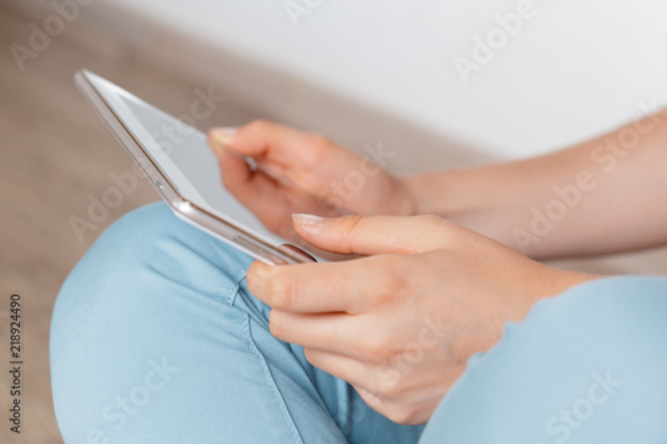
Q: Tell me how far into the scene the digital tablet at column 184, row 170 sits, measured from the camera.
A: Approx. 0.668 m.
